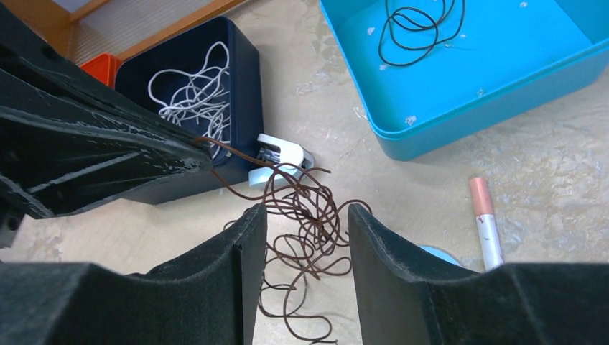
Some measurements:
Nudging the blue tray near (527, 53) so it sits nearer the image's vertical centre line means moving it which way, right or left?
left
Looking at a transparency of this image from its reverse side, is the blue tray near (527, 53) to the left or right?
left
